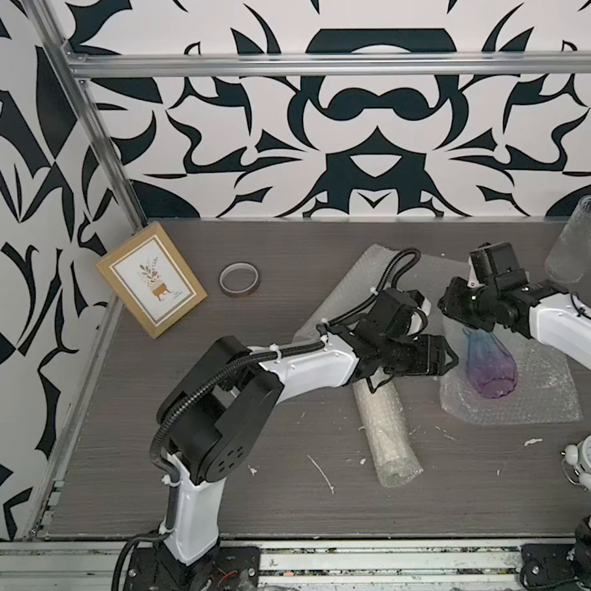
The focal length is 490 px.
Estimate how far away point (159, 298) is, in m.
1.01
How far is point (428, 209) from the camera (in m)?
1.25
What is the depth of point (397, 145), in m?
1.11
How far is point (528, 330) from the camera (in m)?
0.67
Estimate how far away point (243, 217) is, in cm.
125.3
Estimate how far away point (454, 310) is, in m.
0.83
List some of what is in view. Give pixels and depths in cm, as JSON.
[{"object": "clear glass vase", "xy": [569, 255], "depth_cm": 109.0}]
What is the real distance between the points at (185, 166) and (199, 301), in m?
0.33
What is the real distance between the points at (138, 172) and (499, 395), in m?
0.93
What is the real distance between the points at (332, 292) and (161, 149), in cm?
51.3
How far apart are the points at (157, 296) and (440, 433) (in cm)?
61.6
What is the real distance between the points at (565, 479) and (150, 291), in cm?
84.1
